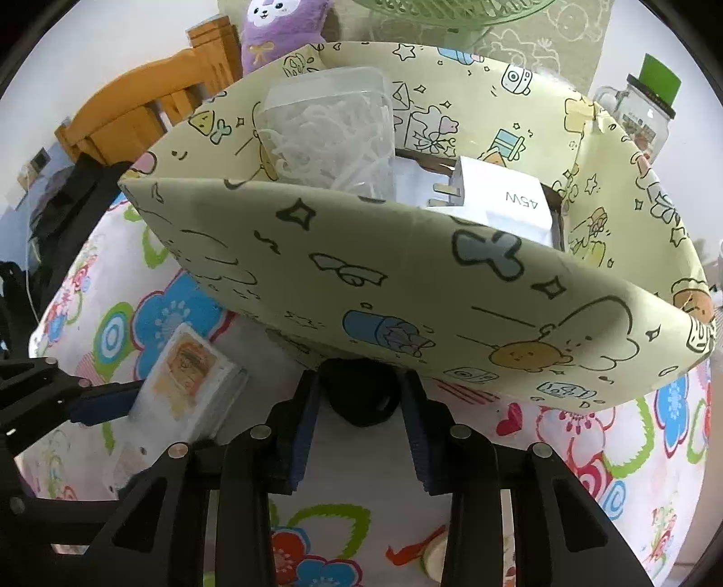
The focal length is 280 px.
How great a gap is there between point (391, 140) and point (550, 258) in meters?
0.106

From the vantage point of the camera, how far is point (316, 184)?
0.124 metres

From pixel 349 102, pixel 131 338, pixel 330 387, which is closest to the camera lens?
pixel 349 102

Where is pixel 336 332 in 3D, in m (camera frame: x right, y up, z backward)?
(-0.008, -0.008, -0.097)

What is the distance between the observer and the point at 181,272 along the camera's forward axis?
16.0 centimetres

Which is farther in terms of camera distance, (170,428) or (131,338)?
(131,338)

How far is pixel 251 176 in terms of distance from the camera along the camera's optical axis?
0.376ft

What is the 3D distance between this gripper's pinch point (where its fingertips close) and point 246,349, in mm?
63

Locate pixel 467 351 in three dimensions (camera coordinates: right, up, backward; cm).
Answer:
(3.0, -1.2, -7.2)

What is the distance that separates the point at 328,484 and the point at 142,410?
3.96 inches

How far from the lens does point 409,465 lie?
0.360ft

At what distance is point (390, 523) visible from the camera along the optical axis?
0.098 meters

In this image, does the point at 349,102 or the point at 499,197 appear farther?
the point at 499,197

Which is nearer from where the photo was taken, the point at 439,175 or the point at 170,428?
the point at 170,428

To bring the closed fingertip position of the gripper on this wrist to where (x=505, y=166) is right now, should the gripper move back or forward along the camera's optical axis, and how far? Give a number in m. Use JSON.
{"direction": "forward", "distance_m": 0.020}

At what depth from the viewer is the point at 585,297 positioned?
1.43 inches

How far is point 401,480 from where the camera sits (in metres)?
0.107

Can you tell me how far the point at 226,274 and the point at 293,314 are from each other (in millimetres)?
27

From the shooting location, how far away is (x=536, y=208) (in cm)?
12.6

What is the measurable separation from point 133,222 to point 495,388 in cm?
30.5

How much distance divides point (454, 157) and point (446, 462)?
176 millimetres

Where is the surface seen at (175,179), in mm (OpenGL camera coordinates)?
(-44, 31, -51)

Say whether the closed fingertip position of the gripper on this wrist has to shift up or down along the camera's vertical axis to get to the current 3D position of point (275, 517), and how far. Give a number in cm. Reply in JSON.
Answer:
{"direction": "down", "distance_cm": 6.2}

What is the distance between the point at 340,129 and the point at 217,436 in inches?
6.11

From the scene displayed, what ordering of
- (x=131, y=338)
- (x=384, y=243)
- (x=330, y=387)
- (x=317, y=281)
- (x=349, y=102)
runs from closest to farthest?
1. (x=384, y=243)
2. (x=317, y=281)
3. (x=349, y=102)
4. (x=330, y=387)
5. (x=131, y=338)

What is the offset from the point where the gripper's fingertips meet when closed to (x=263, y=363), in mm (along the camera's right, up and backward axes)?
(-49, 9, -3)

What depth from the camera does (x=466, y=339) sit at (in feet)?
0.215
